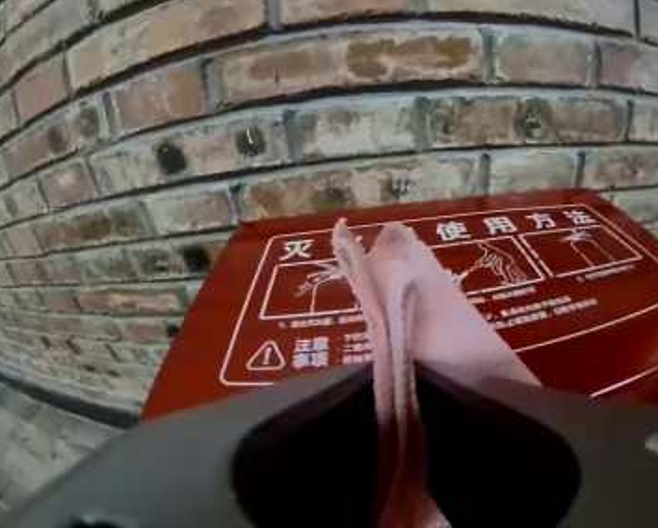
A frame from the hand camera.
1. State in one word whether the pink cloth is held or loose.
Held
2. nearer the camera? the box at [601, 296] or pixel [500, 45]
The box at [601, 296] is closer to the camera.
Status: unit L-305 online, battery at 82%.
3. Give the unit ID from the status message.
Unit L-305
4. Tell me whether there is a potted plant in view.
No, there isn't.
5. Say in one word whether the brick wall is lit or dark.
Lit
